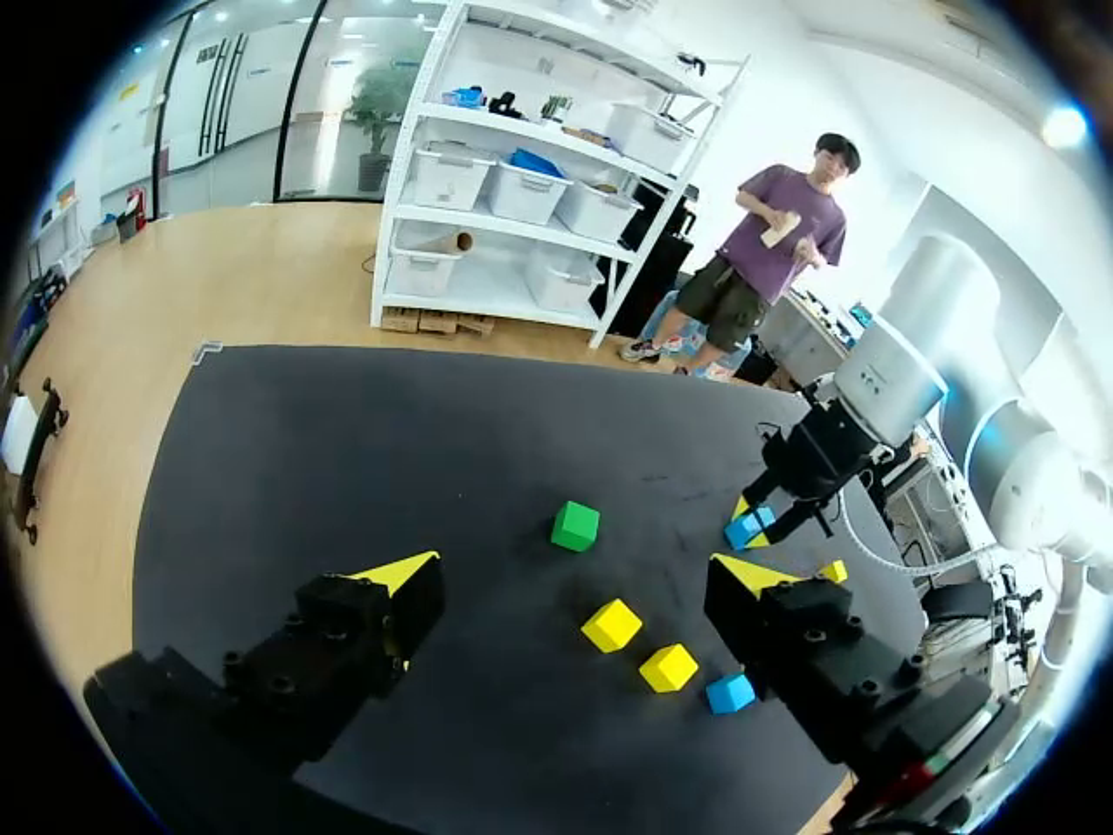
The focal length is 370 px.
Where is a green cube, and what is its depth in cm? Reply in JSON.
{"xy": [576, 524], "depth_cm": 29.4}
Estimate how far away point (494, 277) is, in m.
1.65
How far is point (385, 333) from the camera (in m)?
1.38
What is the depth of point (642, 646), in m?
0.27
